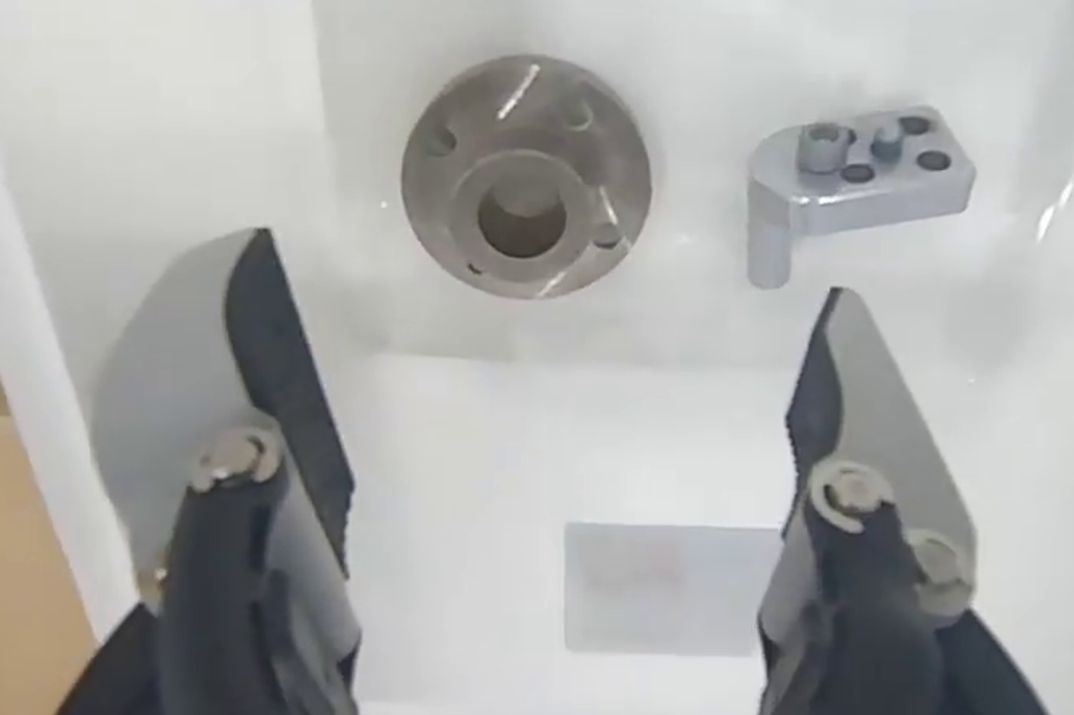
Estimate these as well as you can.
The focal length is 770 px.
To end up at the small grey bracket seen at column 888, row 166, should the round metal flange seen at column 524, row 171 be nudged left or right?
a) right
b) left
-> a
Does the round metal flange seen at column 524, row 171 come in narrower than 90 millimeters?
a) Yes
b) No
-> a
